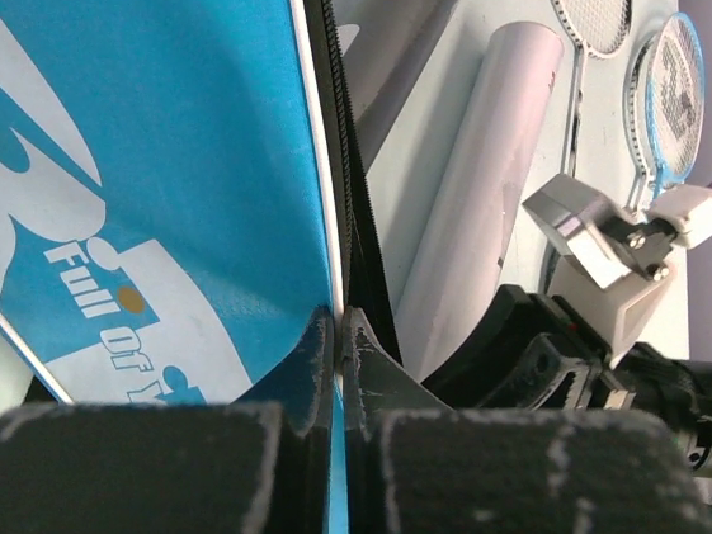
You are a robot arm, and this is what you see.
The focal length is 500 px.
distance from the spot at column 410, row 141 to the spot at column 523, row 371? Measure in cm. ~23.1 centimeters
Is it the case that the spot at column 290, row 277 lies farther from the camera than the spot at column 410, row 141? no
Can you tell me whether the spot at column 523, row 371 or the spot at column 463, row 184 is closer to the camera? the spot at column 523, row 371
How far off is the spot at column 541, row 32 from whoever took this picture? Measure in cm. ~40.2 centimeters
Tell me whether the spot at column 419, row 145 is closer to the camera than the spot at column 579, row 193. no
